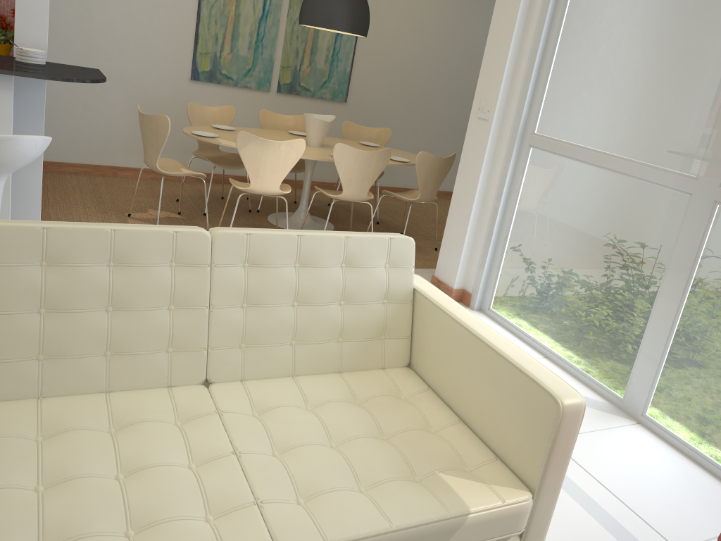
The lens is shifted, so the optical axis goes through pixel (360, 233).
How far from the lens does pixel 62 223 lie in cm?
183

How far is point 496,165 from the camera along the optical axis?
13.8 feet

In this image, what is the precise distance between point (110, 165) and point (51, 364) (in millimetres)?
4684

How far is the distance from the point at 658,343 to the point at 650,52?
59.0 inches

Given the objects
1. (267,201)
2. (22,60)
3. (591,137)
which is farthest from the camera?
(267,201)

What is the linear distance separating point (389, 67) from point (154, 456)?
6.05m

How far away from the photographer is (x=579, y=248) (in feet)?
11.9

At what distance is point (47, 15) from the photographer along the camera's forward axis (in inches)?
132

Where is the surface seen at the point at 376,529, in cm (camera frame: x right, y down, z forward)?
(4, 73, 154)

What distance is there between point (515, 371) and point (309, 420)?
0.65m

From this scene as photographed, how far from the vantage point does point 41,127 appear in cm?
351

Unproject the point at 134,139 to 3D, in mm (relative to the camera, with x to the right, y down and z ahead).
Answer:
(-2224, -929, 6125)

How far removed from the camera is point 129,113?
603cm

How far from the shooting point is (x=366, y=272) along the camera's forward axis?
2279mm

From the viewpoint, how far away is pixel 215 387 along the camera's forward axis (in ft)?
6.57

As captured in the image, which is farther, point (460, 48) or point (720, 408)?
point (460, 48)

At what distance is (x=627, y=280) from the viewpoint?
3.33 meters

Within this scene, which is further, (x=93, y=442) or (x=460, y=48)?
(x=460, y=48)

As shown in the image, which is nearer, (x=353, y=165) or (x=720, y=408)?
(x=720, y=408)

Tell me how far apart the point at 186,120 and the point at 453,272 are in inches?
133

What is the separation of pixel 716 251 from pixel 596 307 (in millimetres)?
759

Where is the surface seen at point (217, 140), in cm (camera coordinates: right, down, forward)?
(-112, -73, 487)

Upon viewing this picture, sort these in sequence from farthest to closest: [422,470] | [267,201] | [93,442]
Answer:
[267,201] > [422,470] > [93,442]
